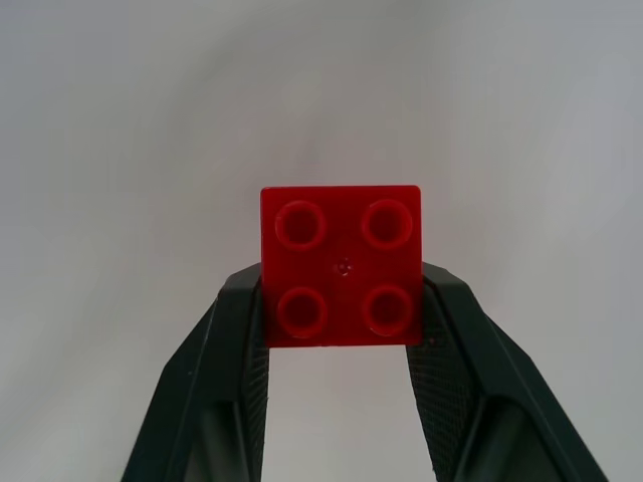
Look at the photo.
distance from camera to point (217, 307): 7.1 cm
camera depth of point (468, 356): 6.2 cm
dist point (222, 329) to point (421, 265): 4.0 cm
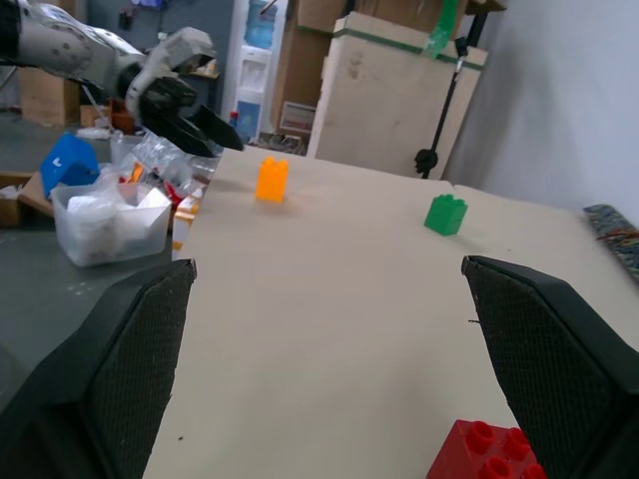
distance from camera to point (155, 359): 7.5 cm
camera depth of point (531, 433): 7.5 cm
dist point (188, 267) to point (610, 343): 8.7 cm
